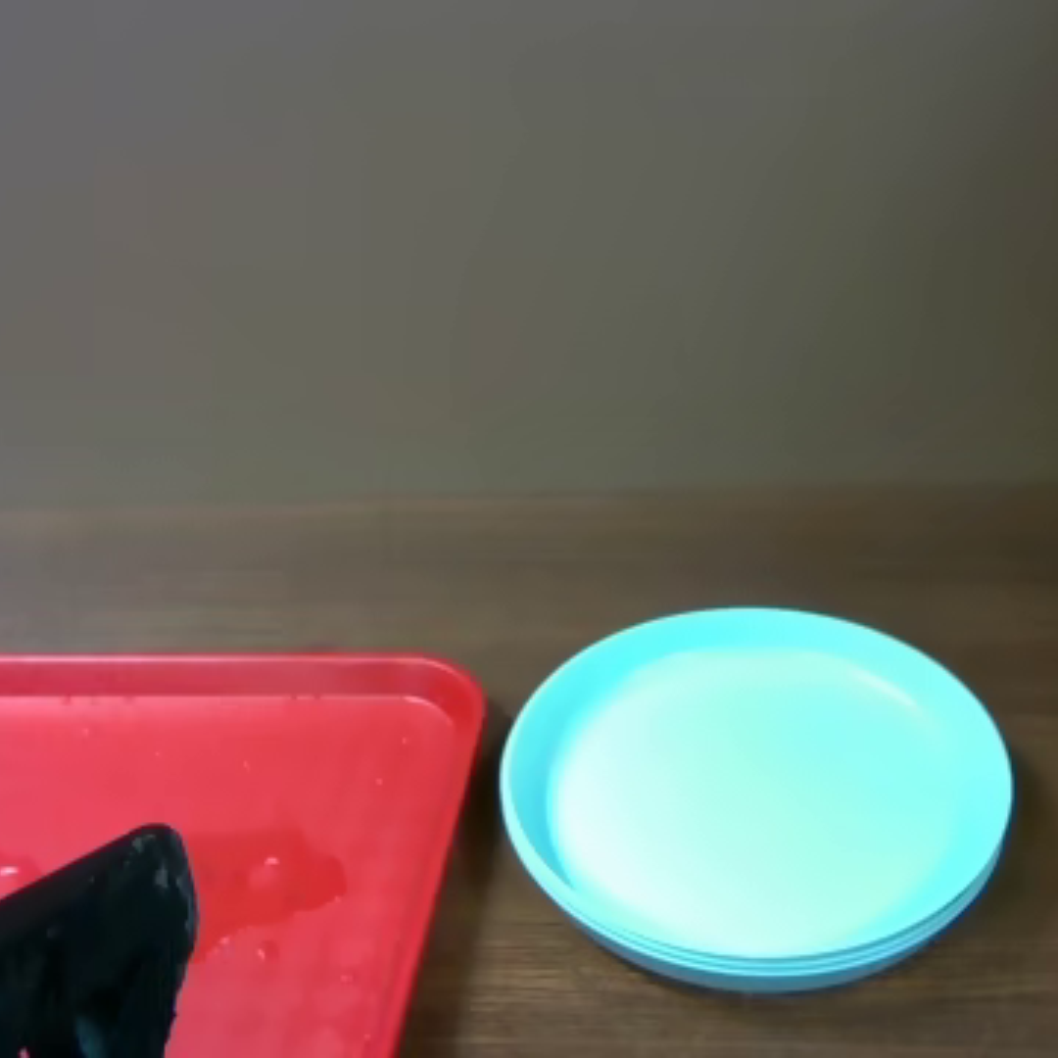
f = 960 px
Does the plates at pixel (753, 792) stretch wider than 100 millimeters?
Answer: yes
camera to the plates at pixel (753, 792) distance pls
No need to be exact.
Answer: roughly 36 centimeters
